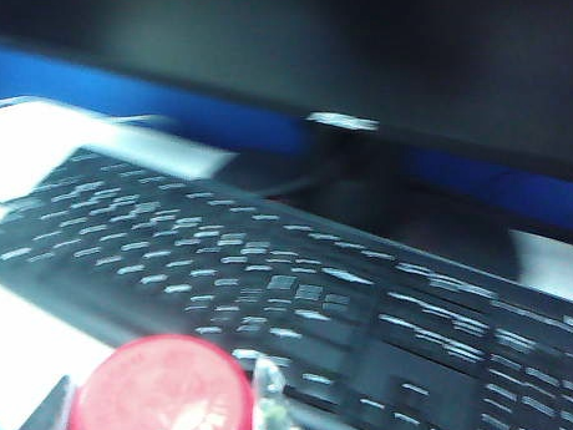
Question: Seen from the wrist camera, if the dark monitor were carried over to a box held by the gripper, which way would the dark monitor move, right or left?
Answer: Left.

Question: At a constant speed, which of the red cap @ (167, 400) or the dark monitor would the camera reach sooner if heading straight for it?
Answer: The red cap.

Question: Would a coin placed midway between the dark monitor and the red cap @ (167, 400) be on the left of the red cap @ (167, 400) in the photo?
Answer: No.

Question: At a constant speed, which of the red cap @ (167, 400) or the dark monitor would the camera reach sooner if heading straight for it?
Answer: The red cap.

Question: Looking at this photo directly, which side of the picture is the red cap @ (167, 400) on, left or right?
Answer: Left.

